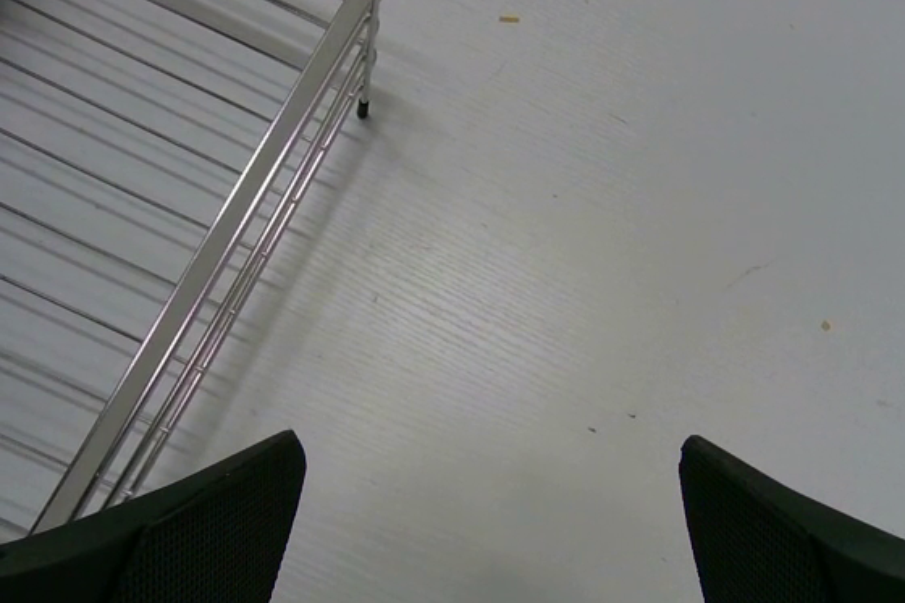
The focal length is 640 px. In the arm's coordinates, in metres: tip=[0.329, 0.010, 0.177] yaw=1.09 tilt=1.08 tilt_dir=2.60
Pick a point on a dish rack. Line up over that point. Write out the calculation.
Dish rack: at (173, 112)
Going straight down, the gripper lands at: (466, 476)
Error right in the picture ≈ -0.154 m
Error up in the picture ≈ 0.183 m
Picture right, in the arm's axes = (cos(yaw), sin(yaw)) = (cos(1.09), sin(1.09)) = (0.462, 0.887)
Picture up, in the arm's axes = (-sin(yaw), cos(yaw)) = (-0.887, 0.462)
Move = error right × picture right + error up × picture up = -0.154 × (0.462, 0.887) + 0.183 × (-0.887, 0.462) = (-0.233, -0.052) m
Goal = tip + move = (0.329, 0.010) + (-0.233, -0.052) = (0.096, -0.042) m
Length of the move = √((-0.233)² + (-0.052)²) = 0.239 m
Lined up before the move (within 0.02 m)? 0.239 ≥ 0.02, so no
